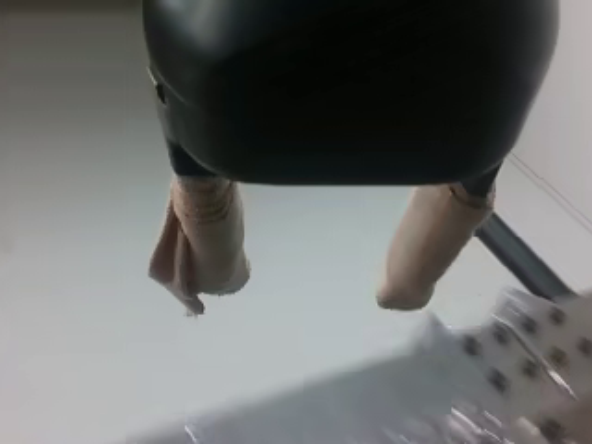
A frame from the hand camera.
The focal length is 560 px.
* **lens-to-pixel column 206, row 352 distance:** 1.2 metres
* **depth reading for pixel column 56, row 100:** 1.7 metres
* **farther item, pixel column 285, row 282 vs pixel column 552, row 191:** Pixel column 552, row 191
* **d(pixel column 285, row 282, pixel column 128, row 191):** 0.5 metres
